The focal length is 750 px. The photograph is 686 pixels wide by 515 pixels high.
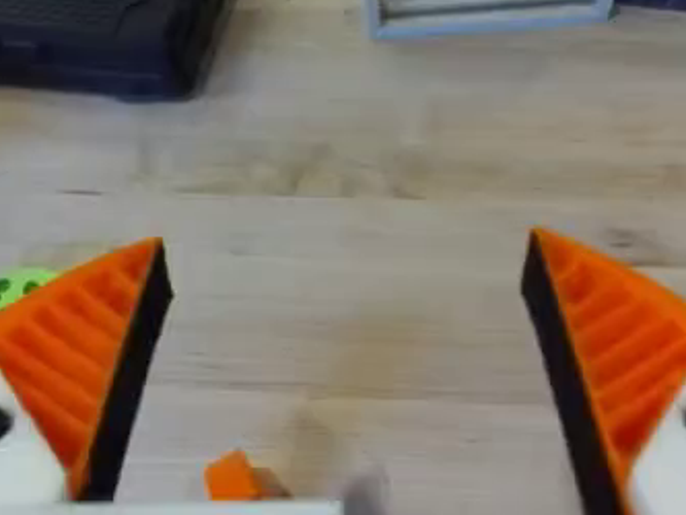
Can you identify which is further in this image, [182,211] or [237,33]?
[237,33]

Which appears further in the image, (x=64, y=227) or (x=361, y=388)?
(x=64, y=227)

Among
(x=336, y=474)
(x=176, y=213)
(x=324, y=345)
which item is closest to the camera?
(x=336, y=474)

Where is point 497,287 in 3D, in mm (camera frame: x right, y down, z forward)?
(95, 18, 465)

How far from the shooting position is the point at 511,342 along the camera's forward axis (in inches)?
17.62

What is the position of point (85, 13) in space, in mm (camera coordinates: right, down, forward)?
(-183, -173, 524)

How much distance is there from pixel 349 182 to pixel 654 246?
198 millimetres

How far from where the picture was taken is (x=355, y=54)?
0.57m

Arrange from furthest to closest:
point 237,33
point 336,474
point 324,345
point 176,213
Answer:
point 237,33
point 176,213
point 324,345
point 336,474

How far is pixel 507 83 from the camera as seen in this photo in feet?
1.78

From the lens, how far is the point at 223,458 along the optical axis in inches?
15.30

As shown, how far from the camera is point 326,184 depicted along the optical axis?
511 mm

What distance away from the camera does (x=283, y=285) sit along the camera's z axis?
47.7 centimetres

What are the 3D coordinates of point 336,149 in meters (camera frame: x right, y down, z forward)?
(-0.004, -0.076, 0.525)

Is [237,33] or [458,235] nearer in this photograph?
[458,235]

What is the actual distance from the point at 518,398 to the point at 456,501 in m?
0.07

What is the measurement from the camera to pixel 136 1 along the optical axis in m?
0.53

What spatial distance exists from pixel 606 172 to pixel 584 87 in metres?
0.07

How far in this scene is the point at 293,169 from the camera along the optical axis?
1.702ft

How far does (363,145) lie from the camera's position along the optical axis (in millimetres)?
525

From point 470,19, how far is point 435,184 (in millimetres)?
145

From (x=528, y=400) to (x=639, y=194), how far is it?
0.16m

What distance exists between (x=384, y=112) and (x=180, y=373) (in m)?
0.23
